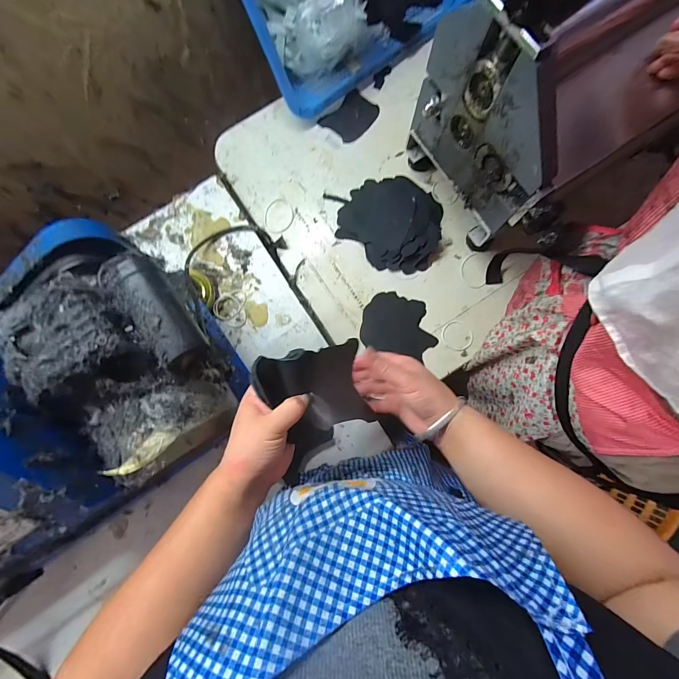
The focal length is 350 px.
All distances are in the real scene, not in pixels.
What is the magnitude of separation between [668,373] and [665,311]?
0.056 metres

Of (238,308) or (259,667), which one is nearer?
(259,667)

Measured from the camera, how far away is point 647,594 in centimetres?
25.7

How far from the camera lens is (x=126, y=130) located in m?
0.665

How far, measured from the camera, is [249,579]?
20.3cm

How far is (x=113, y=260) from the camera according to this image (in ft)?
1.068

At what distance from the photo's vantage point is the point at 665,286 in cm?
25.6

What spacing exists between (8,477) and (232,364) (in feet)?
0.776

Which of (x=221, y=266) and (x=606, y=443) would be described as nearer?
(x=606, y=443)

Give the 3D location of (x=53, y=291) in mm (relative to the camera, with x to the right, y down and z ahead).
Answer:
(-243, -41, 293)

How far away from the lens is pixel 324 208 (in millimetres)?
566

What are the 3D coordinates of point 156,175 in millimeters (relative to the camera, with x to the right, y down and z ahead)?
(-416, -372, 784)

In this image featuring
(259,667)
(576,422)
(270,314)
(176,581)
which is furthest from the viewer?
(270,314)

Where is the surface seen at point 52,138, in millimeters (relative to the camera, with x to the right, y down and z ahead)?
(-491, -344, 590)

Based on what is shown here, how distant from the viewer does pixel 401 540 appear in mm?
199

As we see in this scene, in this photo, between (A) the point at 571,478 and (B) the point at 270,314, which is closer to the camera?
(A) the point at 571,478

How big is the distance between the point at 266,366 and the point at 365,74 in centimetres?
55.0

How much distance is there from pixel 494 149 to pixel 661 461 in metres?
0.358

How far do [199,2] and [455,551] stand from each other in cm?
81.4

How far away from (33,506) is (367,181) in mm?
557

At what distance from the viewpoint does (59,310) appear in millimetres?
296

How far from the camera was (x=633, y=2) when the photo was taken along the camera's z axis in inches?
12.85

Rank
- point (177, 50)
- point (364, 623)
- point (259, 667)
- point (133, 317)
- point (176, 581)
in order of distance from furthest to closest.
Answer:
1. point (177, 50)
2. point (133, 317)
3. point (176, 581)
4. point (364, 623)
5. point (259, 667)
